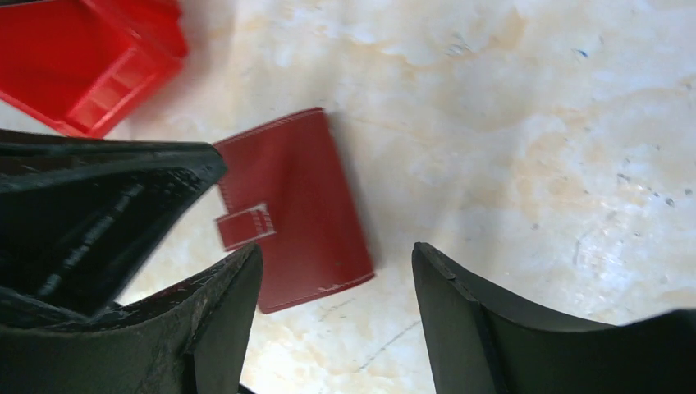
### What would you say the width of the red card holder is in m?
Looks like 0.079 metres.

